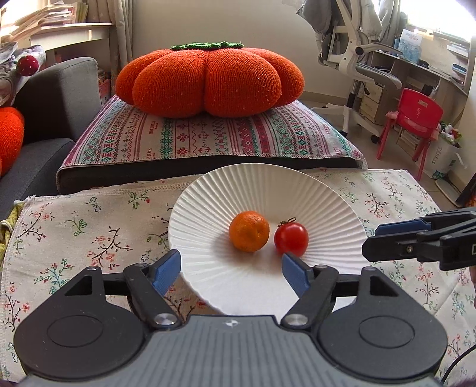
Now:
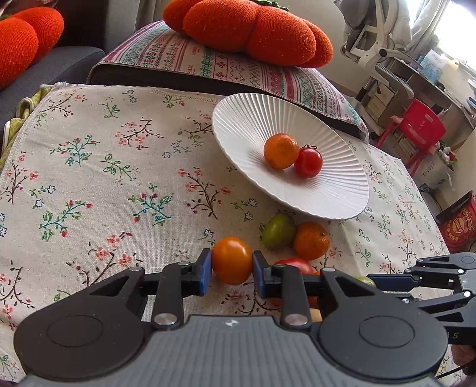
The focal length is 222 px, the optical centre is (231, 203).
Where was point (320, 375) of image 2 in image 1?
on the gripper
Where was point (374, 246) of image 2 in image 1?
hidden
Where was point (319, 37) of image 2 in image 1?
[282, 68]
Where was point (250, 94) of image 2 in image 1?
[215, 172]
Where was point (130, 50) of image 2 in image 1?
[87, 144]
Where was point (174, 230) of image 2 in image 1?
hidden
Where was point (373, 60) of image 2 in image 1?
[352, 62]
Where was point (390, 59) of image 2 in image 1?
[368, 54]
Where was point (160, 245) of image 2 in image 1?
hidden
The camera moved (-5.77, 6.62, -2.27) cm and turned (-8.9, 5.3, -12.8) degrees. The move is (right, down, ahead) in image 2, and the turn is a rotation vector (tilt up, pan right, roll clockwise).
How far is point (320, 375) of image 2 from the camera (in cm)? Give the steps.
Match in image 1: it moves with the camera, so can't triangulate
Estimated depth ~ 3.8 cm
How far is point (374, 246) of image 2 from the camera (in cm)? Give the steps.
Match in image 1: hidden, so can't triangulate
Estimated depth ~ 24.5 cm
